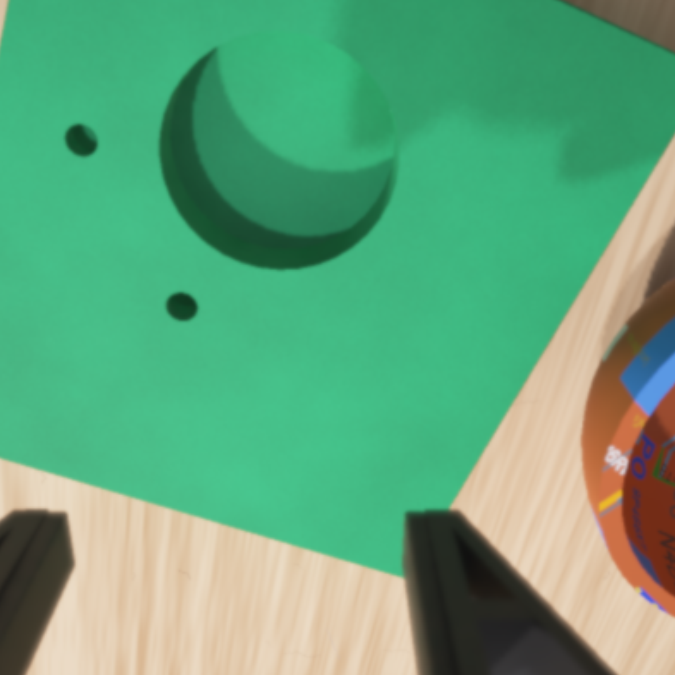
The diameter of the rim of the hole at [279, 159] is 2 inches.
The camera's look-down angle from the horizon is 62 degrees.
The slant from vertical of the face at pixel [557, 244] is 90 degrees.
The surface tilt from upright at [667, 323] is 5 degrees.
